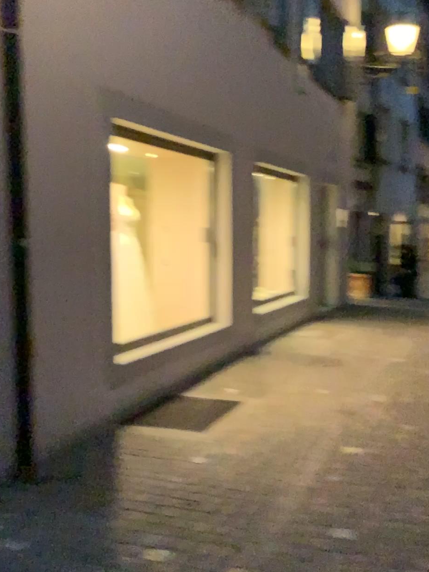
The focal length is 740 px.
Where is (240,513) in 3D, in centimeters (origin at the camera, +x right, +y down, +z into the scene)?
(12, 106, 344)

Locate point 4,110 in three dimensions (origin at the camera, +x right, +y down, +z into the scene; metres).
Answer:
(-1.13, -0.95, 4.02)

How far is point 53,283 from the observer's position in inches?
175

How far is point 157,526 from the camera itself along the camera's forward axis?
3.28 meters

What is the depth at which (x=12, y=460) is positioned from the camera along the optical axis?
400 centimetres

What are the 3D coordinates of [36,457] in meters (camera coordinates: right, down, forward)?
(-1.02, 0.98, 4.22)

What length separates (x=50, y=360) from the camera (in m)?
4.42

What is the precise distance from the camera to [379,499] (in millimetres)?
3548

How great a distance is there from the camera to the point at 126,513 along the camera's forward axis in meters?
3.43

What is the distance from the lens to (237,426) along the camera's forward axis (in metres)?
4.92

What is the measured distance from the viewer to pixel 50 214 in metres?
4.41

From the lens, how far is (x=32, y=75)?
4201 millimetres
